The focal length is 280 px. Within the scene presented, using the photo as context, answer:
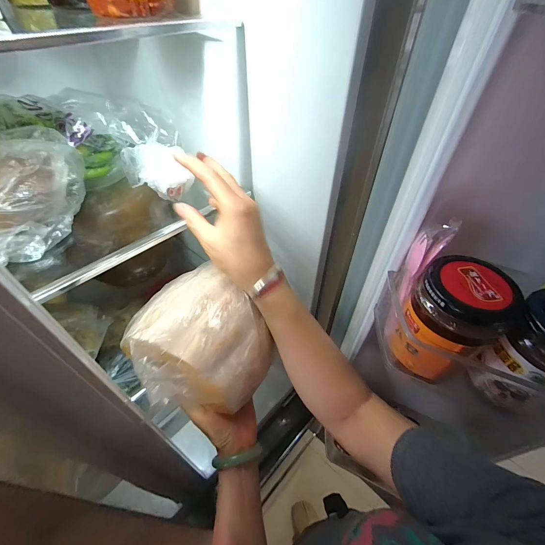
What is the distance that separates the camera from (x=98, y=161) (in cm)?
42.4

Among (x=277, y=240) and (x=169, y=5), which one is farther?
(x=277, y=240)

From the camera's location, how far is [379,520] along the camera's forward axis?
0.286 m

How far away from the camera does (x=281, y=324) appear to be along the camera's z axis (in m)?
0.307

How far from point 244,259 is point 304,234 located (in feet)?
0.460

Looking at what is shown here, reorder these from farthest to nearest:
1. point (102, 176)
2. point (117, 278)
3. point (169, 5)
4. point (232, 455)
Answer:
point (117, 278)
point (102, 176)
point (232, 455)
point (169, 5)

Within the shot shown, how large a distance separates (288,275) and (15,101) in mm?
473

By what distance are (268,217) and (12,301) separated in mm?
319

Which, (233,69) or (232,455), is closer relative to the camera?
(233,69)

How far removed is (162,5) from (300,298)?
407 millimetres

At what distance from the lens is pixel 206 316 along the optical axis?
28.7 cm

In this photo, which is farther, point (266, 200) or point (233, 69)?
point (266, 200)

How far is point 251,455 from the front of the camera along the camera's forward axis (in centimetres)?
36.4

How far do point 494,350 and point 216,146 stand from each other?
0.406 metres

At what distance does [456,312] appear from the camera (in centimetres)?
19.6

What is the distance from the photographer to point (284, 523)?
1.139 metres

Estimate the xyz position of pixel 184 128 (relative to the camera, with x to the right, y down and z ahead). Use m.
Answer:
(-0.140, -0.229, 0.447)

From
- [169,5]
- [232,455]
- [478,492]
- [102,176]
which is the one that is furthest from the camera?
[102,176]

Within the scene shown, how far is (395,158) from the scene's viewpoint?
0.808 feet

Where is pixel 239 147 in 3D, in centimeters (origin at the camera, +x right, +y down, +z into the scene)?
(-4.5, -17.0, 38.1)

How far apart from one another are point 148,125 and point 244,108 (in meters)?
0.218

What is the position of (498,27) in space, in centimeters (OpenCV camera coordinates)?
(13.5, -14.7, 16.7)

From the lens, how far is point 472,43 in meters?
0.181
